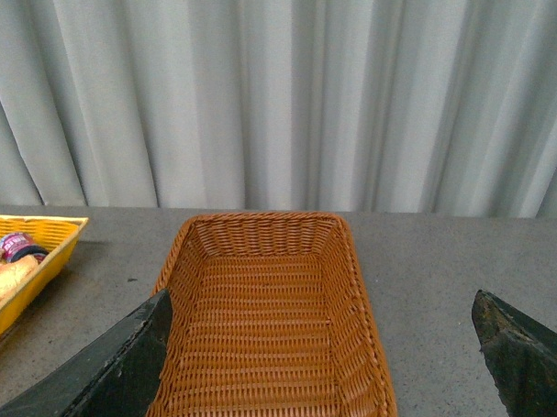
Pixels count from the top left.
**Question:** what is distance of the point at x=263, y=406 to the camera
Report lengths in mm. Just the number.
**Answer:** 347

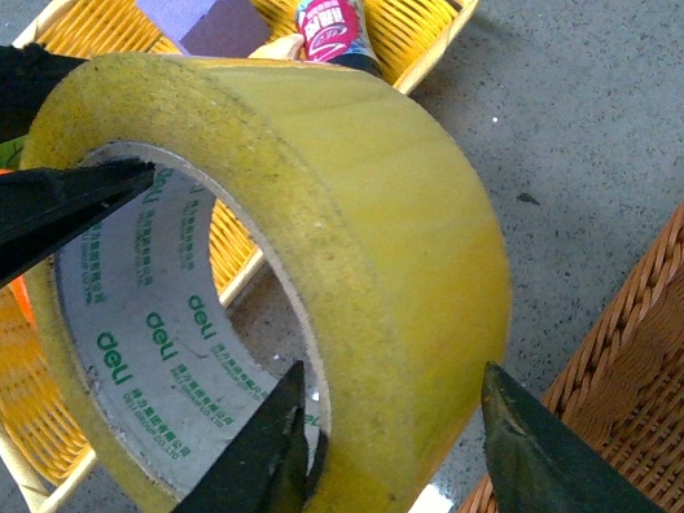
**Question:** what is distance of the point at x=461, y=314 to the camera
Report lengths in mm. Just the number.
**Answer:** 95

